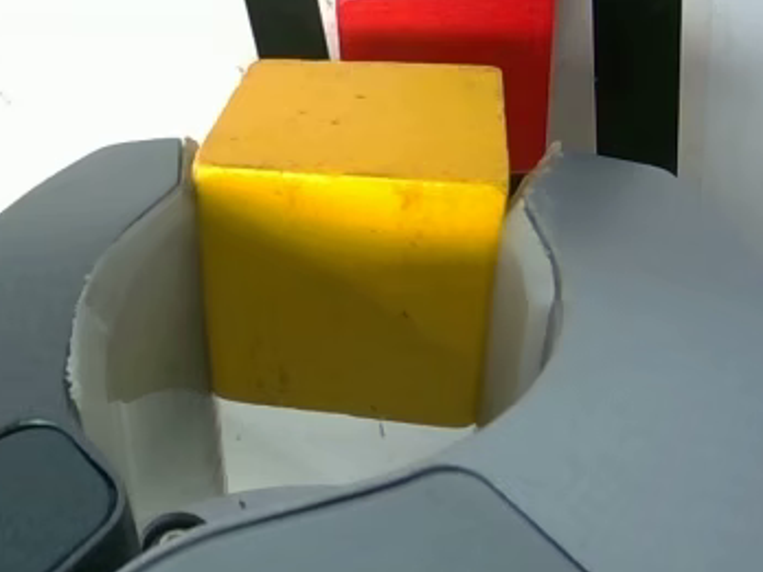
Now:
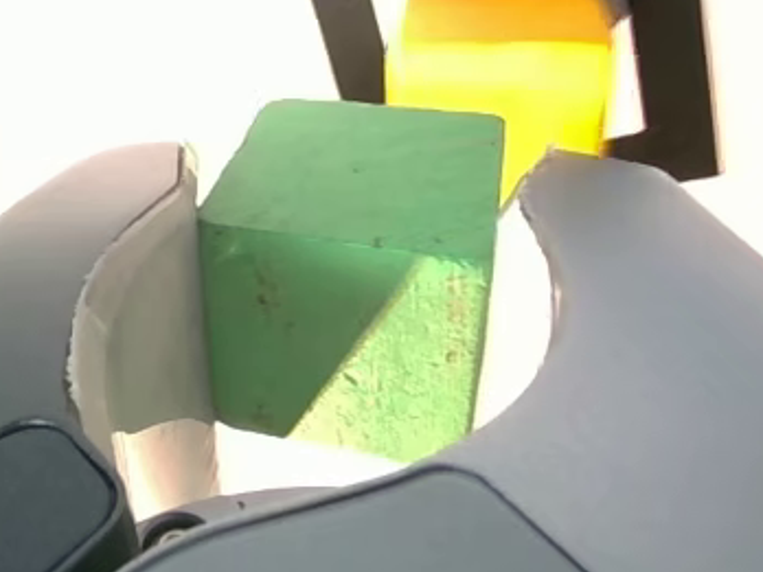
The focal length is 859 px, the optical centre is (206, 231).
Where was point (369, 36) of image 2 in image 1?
[310, 21]
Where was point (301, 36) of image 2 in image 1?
[229, 17]
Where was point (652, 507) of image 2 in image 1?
on the gripper
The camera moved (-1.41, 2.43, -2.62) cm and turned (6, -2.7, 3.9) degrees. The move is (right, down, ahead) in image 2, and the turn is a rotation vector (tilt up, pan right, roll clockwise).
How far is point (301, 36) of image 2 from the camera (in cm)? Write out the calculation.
Match in image 1: (229, 17)
Lens distortion: small
With the camera's turn undone = (229, 17) rotated by (-6, 2.7, -3.9) degrees = (257, 108)
Disparity in y = 108 − 36 = 72 px
Pixels from centre = 108 − 231 = -123 px
Depth = (focal length × move down − pixels from centre × move ahead) / disparity = (859 × 2.43 − (-123) × (-2.62)) / 72 = (2087.37 − 322.26) / 72 = 1765.11 / 72 = 24.5 cm
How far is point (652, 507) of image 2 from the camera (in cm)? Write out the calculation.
Match in image 1: it moves with the camera, so can't triangulate
Depth ≈ 5.9 cm
